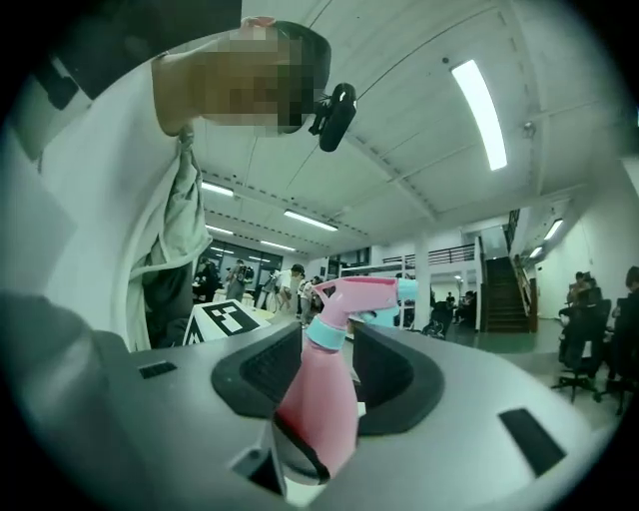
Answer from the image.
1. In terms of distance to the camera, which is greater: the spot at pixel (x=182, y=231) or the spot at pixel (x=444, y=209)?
the spot at pixel (x=444, y=209)
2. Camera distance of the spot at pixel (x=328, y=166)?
1.96 m
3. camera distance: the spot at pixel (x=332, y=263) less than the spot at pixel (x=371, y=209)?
no
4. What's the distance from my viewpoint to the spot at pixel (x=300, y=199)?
2.84 m
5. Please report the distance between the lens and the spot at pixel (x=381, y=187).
2.20 m
